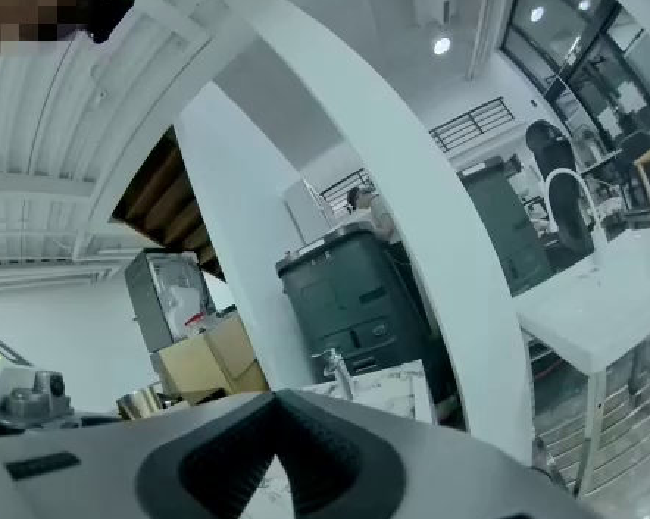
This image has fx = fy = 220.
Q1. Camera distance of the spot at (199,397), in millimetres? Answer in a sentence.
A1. The camera sees the spot at (199,397) at a depth of 824mm.

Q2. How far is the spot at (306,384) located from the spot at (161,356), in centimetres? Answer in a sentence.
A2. Taking depth into account, the spot at (306,384) and the spot at (161,356) are 91cm apart.

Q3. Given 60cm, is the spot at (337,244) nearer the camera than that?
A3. Nope

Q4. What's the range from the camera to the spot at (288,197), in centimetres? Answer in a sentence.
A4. Looking through the camera, the spot at (288,197) is about 228cm away.

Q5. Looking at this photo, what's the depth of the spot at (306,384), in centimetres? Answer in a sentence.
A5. The spot at (306,384) sits 120cm from the camera.

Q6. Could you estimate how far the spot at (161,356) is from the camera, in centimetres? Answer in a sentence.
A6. The spot at (161,356) sits 101cm from the camera.

